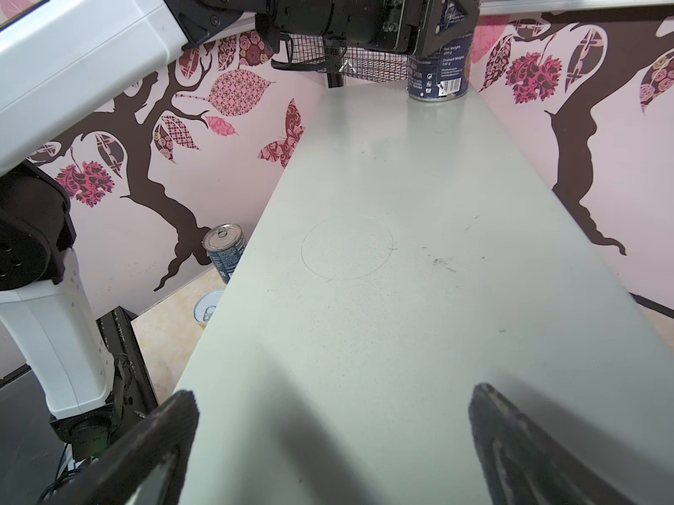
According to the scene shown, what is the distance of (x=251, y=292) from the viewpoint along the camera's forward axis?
16.7 centimetres

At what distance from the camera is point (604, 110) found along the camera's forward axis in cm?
45.4

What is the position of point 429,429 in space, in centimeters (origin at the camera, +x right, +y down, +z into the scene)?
(3.4, 6.1, 10.9)

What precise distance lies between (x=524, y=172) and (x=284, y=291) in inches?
7.66

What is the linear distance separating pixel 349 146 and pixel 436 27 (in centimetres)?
14.1

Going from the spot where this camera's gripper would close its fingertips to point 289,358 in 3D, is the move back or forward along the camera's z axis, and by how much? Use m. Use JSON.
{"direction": "forward", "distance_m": 0.038}

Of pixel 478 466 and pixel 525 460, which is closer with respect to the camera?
pixel 525 460

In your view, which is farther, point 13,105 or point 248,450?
point 13,105

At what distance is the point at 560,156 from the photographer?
0.529 metres

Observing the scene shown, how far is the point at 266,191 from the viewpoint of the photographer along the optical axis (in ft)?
2.656

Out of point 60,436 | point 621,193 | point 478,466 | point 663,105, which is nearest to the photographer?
point 478,466

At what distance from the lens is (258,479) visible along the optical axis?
10.4cm

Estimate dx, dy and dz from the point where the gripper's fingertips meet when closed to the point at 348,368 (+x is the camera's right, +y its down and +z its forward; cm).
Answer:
(0.8, 0.2, 3.2)

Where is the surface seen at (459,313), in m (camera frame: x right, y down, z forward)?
(0.059, 0.027, 0.140)

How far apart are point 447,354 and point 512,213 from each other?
10.8 centimetres

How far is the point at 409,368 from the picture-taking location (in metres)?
0.125

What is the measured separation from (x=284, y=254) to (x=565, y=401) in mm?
151

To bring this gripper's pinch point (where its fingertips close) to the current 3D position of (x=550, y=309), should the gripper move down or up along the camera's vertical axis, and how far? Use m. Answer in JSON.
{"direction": "up", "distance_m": 0.022}

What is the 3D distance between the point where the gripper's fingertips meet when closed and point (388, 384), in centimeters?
3.5

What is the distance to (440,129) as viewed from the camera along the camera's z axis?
11.25 inches

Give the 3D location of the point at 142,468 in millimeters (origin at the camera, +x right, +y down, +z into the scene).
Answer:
(-48, 50, 71)

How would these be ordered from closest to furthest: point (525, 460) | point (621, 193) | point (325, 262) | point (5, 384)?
point (525, 460) < point (325, 262) < point (621, 193) < point (5, 384)

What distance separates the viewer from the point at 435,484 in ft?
0.320

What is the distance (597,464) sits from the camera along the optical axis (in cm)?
9.6

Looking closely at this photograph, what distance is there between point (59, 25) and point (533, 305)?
32.9 centimetres

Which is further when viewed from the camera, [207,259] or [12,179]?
[207,259]

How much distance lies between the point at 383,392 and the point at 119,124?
2.165ft
